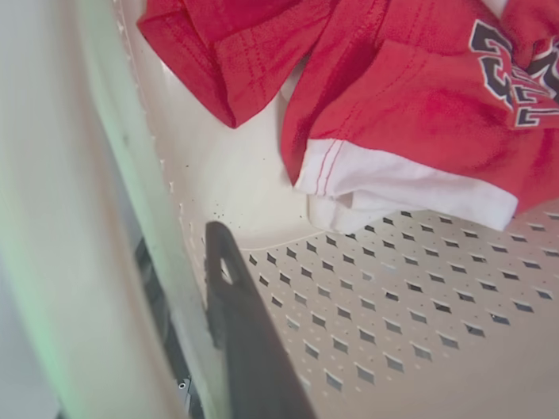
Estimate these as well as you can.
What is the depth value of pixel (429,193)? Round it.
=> It's about 0.24 m away.
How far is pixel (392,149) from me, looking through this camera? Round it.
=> 0.24 m or so.
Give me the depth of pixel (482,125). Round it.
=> I'd estimate 0.23 m.
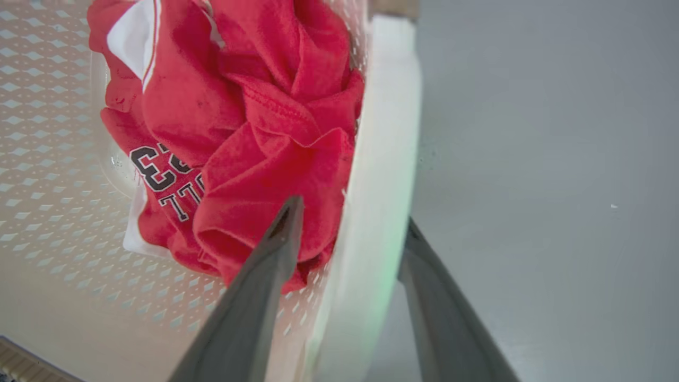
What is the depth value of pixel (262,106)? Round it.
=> It's about 0.15 m away.
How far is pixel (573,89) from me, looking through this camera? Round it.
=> 0.17 m or so.
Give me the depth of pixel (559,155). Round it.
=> I'd estimate 0.19 m.
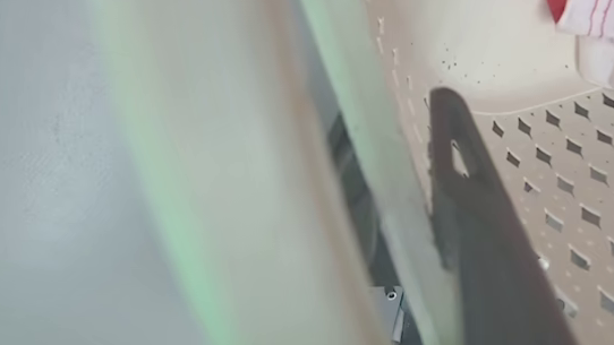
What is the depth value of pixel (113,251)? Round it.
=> It's about 0.50 m away.
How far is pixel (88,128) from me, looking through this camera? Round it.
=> 0.45 m or so.
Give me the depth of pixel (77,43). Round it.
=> I'd estimate 0.42 m.
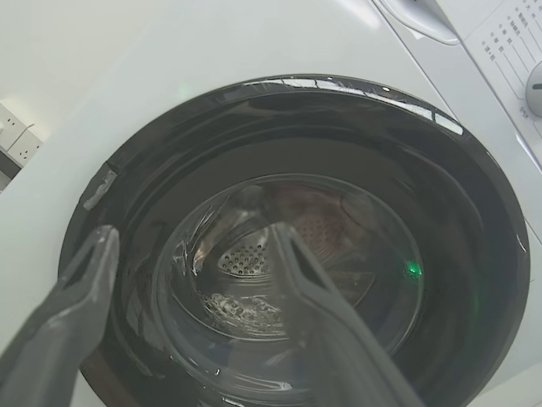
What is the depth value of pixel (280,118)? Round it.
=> It's about 0.35 m away.
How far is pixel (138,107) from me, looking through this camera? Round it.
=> 0.35 m or so.
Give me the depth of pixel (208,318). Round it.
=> I'd estimate 0.50 m.
